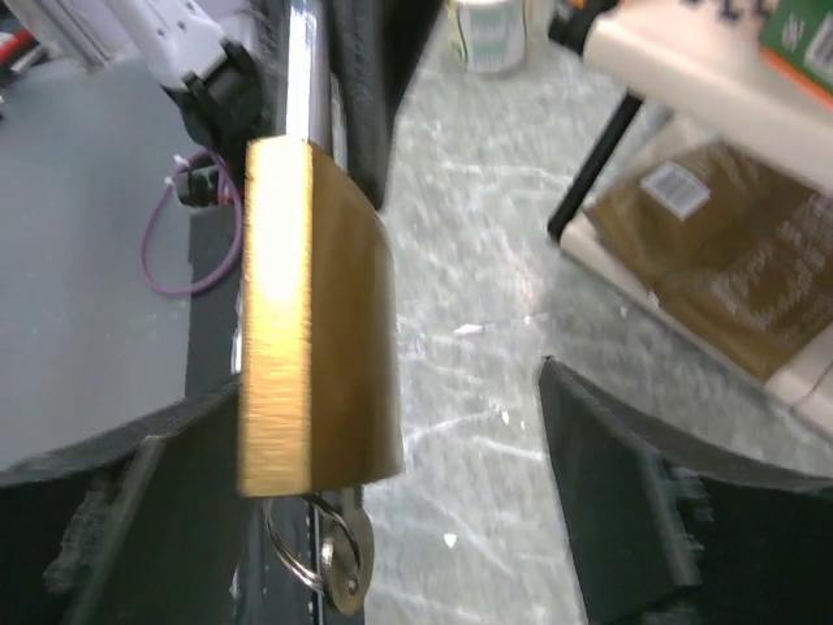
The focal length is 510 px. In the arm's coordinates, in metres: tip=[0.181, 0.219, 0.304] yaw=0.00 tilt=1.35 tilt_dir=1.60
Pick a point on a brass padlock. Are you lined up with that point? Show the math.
Brass padlock: at (319, 383)
Going straight down, the gripper lands at: (407, 373)
Gap right in the picture ≈ 0.002 m
Gap up in the picture ≈ -0.029 m
Picture right, in the arm's axes = (cos(yaw), sin(yaw)) = (cos(0.00), sin(0.00)) = (1.000, 0.000)
Picture up, in the arm's axes = (-sin(yaw), cos(yaw)) = (0.000, 1.000)
Move = gap right * picture right + gap up * picture up = 0.002 * (1.000, 0.000) + (-0.029) * (0.000, 1.000) = (0.002, -0.029) m
New position = tip + move = (0.181, 0.219) + (0.002, -0.029) = (0.183, 0.190) m
Distance to move = sqrt(0.002^2 + (-0.029)^2) = 0.029 m
Lined up (within 0.02 m)? 0.029 >= 0.02, so no
